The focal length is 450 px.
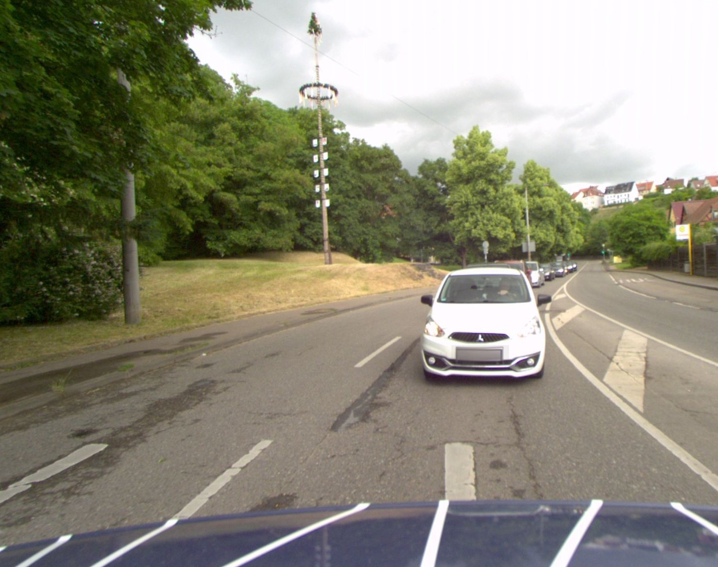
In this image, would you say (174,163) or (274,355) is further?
(174,163)

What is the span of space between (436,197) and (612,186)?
96.6 ft

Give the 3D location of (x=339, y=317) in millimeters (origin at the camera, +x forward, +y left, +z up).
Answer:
(14868, 470, -1076)

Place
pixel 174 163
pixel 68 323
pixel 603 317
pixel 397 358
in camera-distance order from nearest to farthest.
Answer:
pixel 397 358
pixel 174 163
pixel 603 317
pixel 68 323

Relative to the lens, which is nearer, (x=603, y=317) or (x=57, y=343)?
(x=57, y=343)

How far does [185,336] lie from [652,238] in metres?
47.2

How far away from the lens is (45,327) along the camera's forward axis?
1238cm

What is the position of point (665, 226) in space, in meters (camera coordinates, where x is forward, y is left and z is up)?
(42.57, -32.49, 6.08)

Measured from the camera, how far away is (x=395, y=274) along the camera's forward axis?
93.8 ft

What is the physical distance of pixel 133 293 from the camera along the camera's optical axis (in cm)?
1202

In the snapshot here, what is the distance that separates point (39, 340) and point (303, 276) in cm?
1609

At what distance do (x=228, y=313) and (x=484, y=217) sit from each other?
3389 cm

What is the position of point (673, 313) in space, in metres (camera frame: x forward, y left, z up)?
(11.73, -9.19, -0.89)

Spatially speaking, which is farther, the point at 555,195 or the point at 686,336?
the point at 555,195

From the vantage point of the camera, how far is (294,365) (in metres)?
8.18

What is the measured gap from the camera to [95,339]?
36.2ft

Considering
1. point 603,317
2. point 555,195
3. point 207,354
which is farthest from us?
point 555,195

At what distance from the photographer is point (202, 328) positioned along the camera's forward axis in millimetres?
12718

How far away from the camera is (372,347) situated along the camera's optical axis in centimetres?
951

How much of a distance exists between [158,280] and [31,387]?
49.5 ft

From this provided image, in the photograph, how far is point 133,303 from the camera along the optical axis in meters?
12.1

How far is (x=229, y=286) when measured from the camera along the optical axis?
833 inches

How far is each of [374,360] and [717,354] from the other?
5.89 meters
